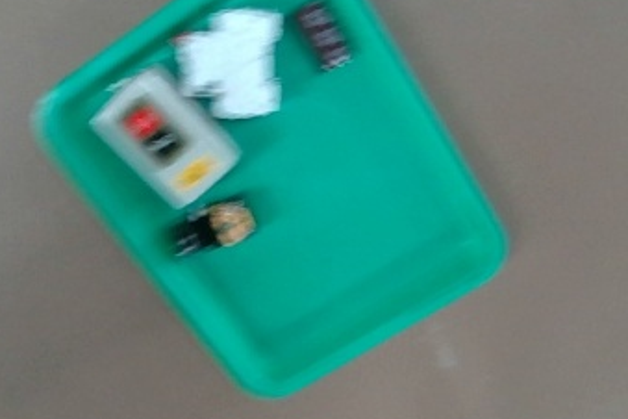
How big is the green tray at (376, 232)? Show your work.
Real size ~ 32.8 cm
Opposite edges: (163, 9), (382, 337)
Apparent size = sqrt((382 - 163)**2 + (337 - 9)**2) = 394 px
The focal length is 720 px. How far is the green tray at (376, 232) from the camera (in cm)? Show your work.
Distance from the camera = focal length * real size / apparent size = 720 * 32.8 / 394 = 59.9 cm
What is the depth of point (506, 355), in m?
0.665
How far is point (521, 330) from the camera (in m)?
0.656
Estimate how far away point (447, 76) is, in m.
0.574
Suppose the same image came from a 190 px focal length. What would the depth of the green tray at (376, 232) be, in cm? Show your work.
Distance from the camera = focal length * real size / apparent size = 190 * 32.8 / 394 = 15.8 cm
